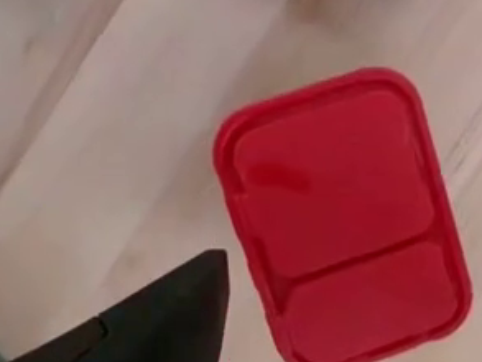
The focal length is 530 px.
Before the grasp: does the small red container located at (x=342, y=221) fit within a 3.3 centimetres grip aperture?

no

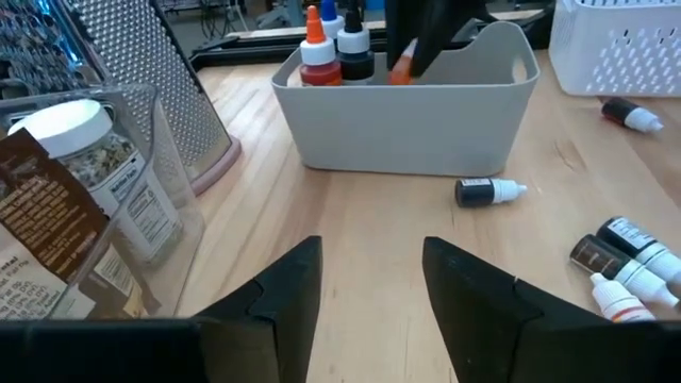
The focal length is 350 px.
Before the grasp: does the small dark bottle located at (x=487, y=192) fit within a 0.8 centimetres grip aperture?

no

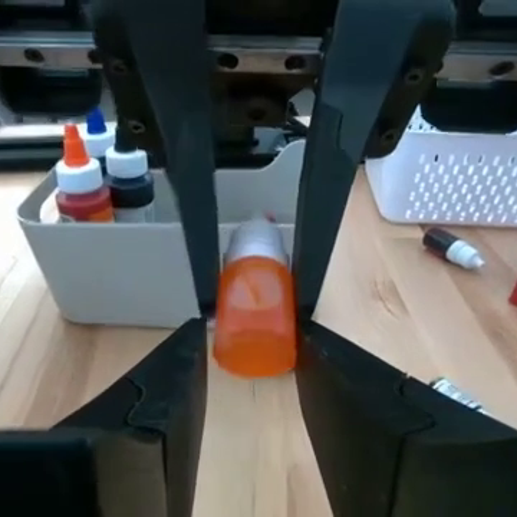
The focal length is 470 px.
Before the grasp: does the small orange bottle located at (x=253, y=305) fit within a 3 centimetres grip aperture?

yes

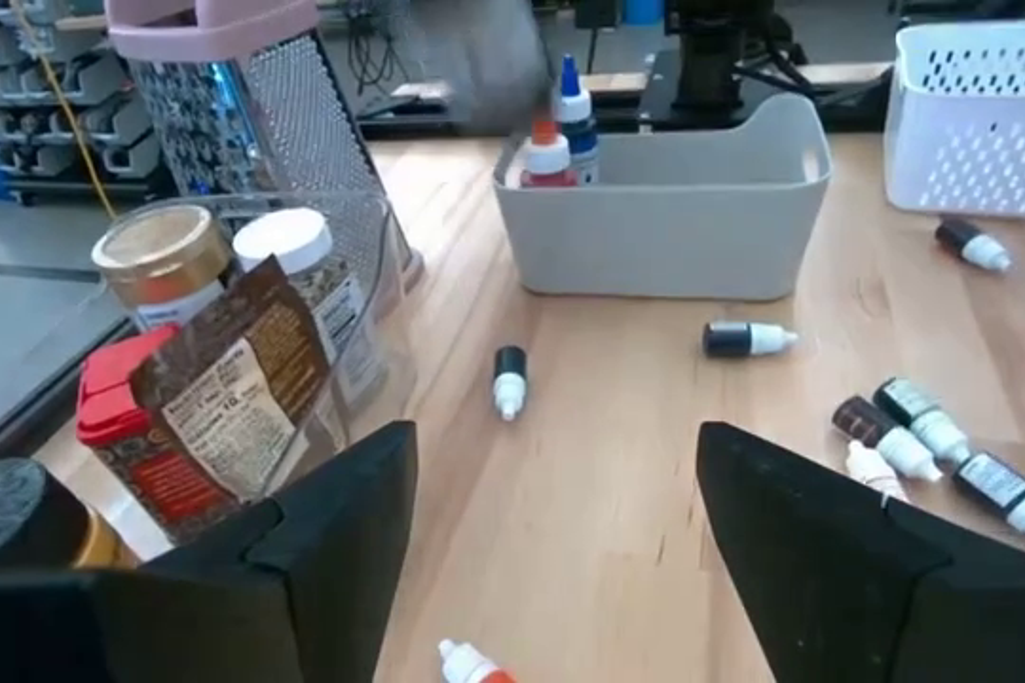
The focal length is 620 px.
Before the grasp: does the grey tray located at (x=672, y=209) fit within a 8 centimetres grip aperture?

no

